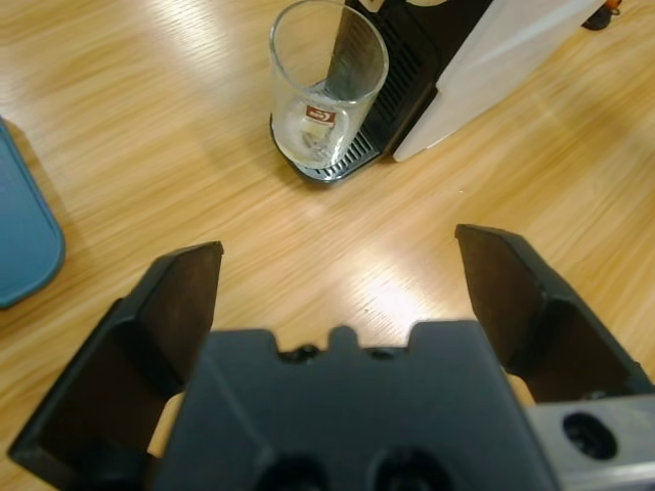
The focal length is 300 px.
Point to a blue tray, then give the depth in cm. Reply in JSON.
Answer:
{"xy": [22, 234], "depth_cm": 21.2}

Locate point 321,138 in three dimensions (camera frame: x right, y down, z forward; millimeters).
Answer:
(-9, -87, 209)

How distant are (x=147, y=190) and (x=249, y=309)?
125 mm

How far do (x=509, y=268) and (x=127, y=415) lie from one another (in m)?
0.11

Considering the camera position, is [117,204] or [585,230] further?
[585,230]

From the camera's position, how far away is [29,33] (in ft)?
0.79

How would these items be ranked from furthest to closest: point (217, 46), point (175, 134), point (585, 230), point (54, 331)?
1. point (585, 230)
2. point (217, 46)
3. point (175, 134)
4. point (54, 331)

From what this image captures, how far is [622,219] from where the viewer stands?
0.36m

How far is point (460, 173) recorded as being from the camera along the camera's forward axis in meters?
0.32

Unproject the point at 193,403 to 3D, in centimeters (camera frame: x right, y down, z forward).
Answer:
(-2.2, 2.2, 4.9)

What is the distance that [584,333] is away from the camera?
68mm

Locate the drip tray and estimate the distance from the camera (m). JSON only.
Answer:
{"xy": [343, 164], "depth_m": 0.261}

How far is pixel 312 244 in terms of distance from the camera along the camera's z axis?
0.872 feet

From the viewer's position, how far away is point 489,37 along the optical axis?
159 mm

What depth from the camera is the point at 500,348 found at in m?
0.09

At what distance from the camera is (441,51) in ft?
0.57

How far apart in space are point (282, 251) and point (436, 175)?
17.6cm

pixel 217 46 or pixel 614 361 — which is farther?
pixel 217 46

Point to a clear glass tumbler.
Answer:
[329,92]

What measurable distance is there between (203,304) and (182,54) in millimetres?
278
